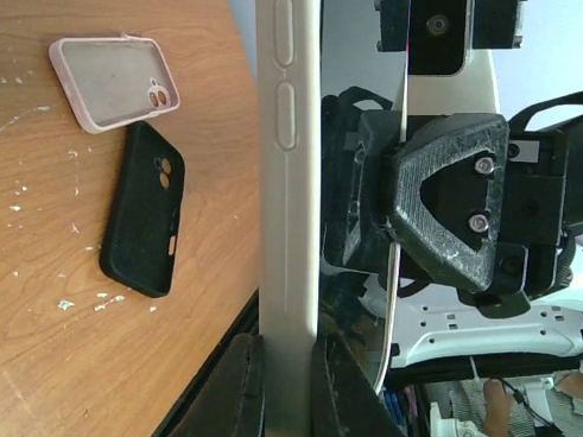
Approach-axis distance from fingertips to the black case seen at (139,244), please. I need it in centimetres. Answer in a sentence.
The remaining forward travel before the fingers are even with the black case seen at (139,244) is 26.1 centimetres.
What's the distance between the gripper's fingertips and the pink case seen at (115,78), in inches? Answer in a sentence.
The pink case seen at (115,78) lies roughly 14.7 inches from the fingertips.
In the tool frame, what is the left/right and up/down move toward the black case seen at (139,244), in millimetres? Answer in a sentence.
The in-plane displacement from the gripper axis to the black case seen at (139,244) amounts to 122 millimetres to the left and 130 millimetres down.
